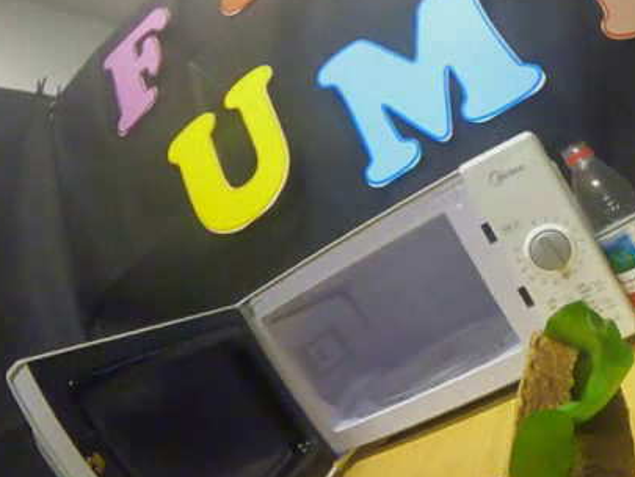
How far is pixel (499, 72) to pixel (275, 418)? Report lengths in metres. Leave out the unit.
0.634
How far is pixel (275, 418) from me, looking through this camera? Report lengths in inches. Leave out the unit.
21.0
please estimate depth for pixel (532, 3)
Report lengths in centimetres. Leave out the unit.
70.1
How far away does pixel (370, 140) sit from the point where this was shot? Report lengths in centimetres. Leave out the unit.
85.2
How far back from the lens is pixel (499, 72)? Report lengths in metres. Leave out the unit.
0.728
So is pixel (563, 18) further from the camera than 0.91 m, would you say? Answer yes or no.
no
